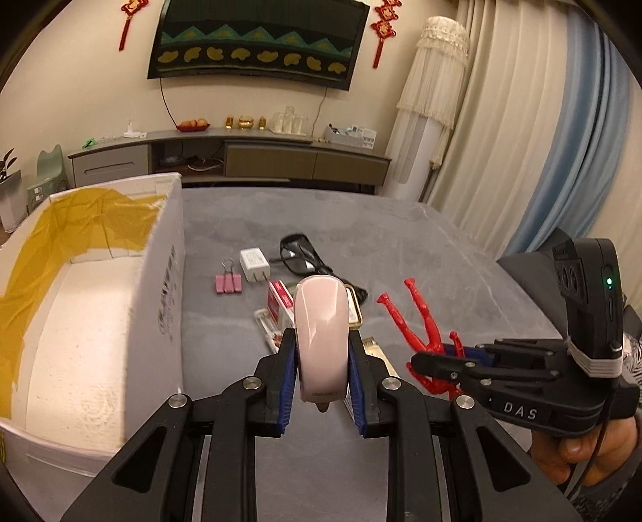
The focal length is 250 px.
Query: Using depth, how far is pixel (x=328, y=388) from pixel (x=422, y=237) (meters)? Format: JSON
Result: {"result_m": 0.516}
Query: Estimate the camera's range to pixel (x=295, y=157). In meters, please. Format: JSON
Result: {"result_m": 1.428}
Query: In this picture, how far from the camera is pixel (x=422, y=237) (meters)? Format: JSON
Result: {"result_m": 0.539}
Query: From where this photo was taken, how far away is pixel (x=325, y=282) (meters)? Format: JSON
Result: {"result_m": 0.107}
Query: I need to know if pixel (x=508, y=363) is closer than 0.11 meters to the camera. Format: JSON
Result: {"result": false}
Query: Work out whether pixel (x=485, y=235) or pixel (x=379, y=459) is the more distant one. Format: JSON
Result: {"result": "pixel (x=485, y=235)"}
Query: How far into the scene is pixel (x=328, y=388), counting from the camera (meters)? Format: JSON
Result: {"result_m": 0.098}
